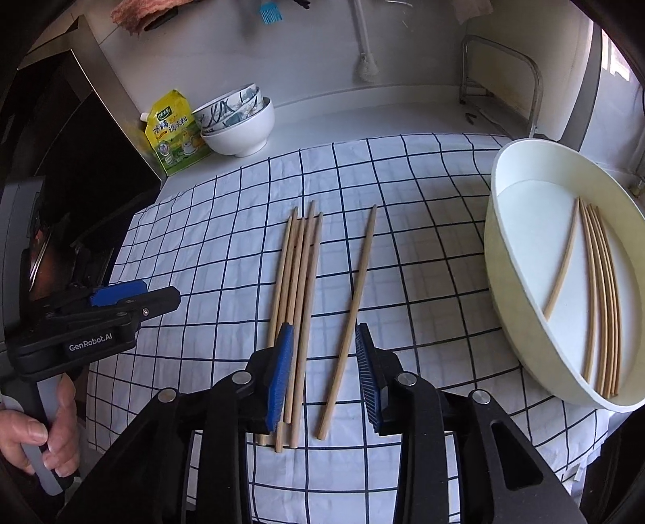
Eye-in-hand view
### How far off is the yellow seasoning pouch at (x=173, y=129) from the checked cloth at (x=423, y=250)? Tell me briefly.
Around 53 centimeters, point to point.

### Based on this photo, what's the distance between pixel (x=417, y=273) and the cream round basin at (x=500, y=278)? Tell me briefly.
About 8 centimeters.

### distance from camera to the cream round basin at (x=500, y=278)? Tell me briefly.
15 centimeters.

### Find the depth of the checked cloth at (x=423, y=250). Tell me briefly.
Roughly 23 centimeters.

